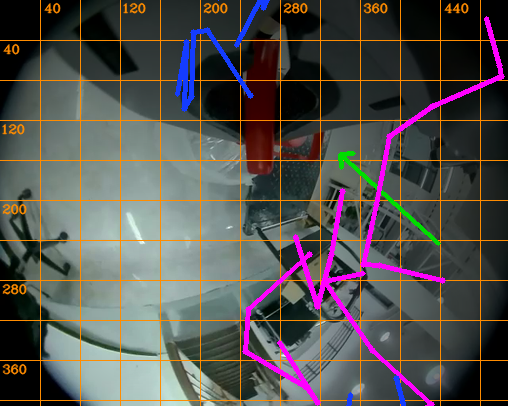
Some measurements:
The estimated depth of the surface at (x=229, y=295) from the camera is 83.8cm.
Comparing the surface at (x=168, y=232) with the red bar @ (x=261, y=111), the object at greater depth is the surface at (x=168, y=232).
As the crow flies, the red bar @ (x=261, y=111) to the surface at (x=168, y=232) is 83.0cm.
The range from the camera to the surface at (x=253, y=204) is 67.6cm.
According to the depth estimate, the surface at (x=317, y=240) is 69.3cm from the camera.
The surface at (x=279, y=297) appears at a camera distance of 183.3cm.
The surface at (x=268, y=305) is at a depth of 184.4cm.
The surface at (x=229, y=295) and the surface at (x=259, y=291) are 44.4cm apart.
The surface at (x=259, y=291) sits 113.8cm from the camera.
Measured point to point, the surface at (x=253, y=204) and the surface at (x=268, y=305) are 230.7cm apart.
